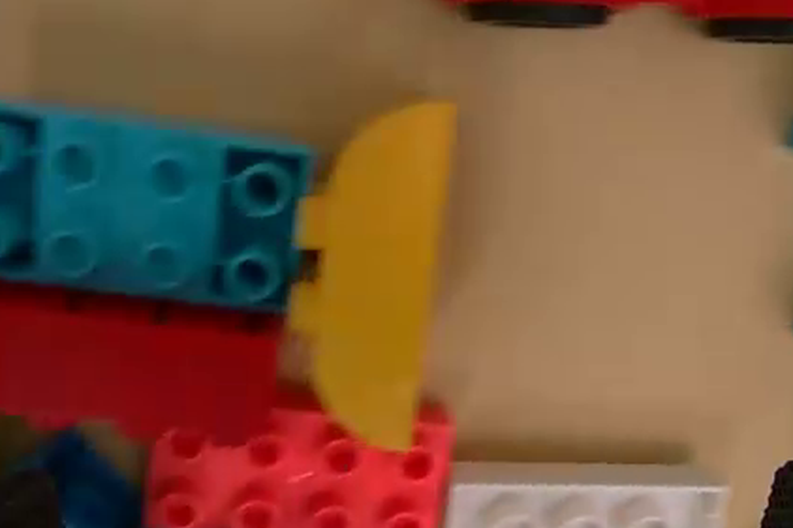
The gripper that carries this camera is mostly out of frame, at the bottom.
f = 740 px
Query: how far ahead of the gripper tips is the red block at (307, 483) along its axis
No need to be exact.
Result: approximately 51mm
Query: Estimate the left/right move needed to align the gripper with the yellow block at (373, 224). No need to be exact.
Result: 7mm to the left
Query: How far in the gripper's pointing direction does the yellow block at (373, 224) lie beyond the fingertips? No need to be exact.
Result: approximately 48mm
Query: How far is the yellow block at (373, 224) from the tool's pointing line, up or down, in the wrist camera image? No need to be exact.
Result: 18mm up
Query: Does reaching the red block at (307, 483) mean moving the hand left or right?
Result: left
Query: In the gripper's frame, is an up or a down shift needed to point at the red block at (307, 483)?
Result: down
